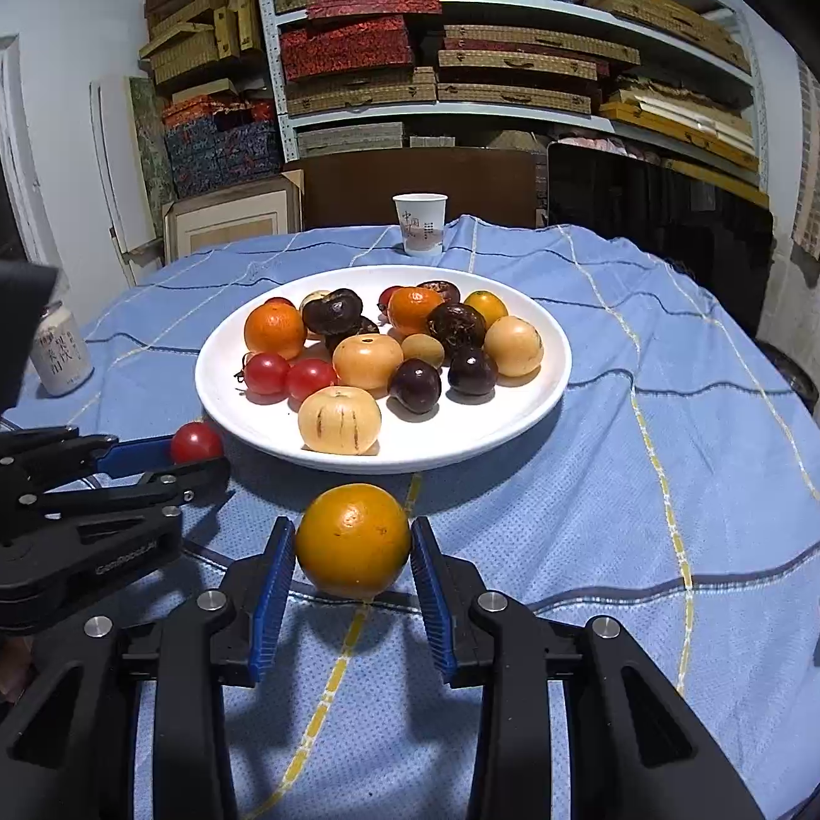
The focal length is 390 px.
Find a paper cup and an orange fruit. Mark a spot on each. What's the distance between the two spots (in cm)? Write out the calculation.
Paper cup: pixel (419, 222), depth: about 45.7 cm
Orange fruit: pixel (353, 540), depth: about 10.9 cm
Difference in the image plane: about 31.8 cm
Depth difference = 45.7 - 10.9 = 34.8 cm
Total distance = sqrt(difference in the image plane^2 + depth difference^2) = sqrt(31.8^2 + 34.8^2) = 47.1 cm
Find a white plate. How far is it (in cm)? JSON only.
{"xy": [535, 410], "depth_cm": 18.0}
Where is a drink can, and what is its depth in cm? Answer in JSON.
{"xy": [62, 357], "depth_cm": 31.3}
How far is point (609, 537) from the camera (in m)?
0.154
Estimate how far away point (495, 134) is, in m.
1.011
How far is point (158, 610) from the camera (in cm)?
15.5
